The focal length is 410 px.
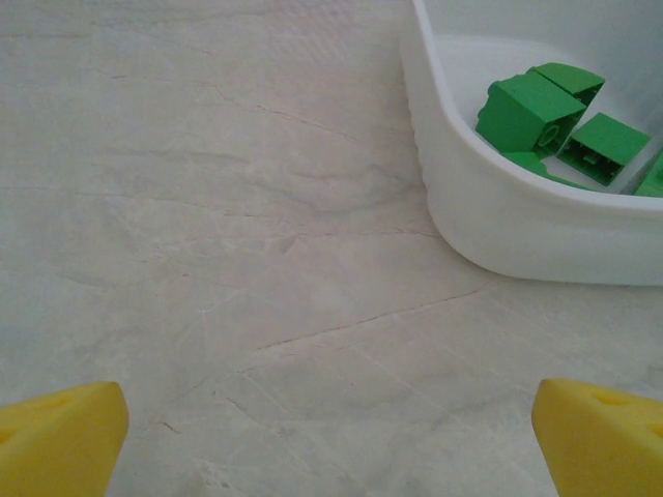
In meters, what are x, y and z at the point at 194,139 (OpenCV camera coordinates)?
(-0.075, -0.063, 0.230)

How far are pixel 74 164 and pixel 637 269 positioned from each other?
26.9 centimetres

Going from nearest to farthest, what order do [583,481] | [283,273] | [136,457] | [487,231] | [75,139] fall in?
[583,481], [136,457], [487,231], [283,273], [75,139]

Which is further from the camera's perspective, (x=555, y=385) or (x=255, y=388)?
(x=255, y=388)

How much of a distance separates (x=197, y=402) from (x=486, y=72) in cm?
27.7

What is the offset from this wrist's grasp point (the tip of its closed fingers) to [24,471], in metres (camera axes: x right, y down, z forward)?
(-0.049, 0.000, -0.029)

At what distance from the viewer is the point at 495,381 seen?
15.6 centimetres

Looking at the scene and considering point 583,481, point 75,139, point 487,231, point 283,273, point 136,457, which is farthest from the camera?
point 75,139

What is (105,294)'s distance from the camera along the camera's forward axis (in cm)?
16.8

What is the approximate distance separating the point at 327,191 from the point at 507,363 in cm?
11.6

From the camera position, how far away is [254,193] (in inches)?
8.17

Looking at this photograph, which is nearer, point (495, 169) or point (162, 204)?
point (495, 169)

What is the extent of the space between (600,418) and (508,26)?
1.020ft

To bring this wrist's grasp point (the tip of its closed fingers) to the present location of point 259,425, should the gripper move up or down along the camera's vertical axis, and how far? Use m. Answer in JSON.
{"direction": "down", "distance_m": 0.026}

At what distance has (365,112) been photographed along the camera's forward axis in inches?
10.05

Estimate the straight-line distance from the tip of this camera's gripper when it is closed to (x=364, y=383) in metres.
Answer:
0.063

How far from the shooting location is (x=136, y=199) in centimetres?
20.0

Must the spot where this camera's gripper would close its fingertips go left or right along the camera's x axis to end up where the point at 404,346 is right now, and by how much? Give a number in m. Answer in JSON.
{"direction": "right", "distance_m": 0.031}

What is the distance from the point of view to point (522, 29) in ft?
0.976

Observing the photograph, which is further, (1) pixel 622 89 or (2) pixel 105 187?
(1) pixel 622 89

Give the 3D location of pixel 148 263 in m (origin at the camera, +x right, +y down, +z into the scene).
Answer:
(-0.078, 0.006, 0.178)

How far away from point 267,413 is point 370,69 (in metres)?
0.239

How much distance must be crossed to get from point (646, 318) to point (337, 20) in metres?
0.298

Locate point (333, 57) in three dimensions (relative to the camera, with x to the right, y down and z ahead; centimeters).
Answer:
(0.5, -13.9, 29.3)

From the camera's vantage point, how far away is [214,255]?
183 millimetres

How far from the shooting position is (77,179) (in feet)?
0.676

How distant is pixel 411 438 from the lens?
0.141m
